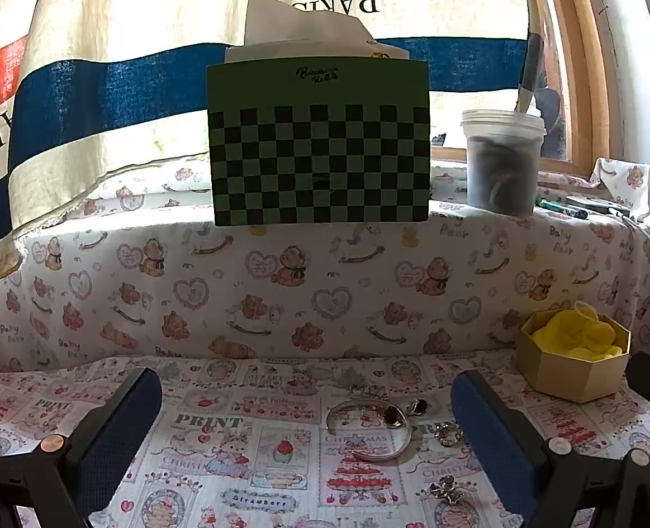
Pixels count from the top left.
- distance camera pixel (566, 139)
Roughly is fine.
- 44 cm
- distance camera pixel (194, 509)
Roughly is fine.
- 16 cm
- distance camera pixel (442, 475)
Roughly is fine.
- 19 cm
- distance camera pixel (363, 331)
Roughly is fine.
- 33 cm
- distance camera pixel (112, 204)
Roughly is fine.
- 39 cm
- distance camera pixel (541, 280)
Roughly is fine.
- 32 cm
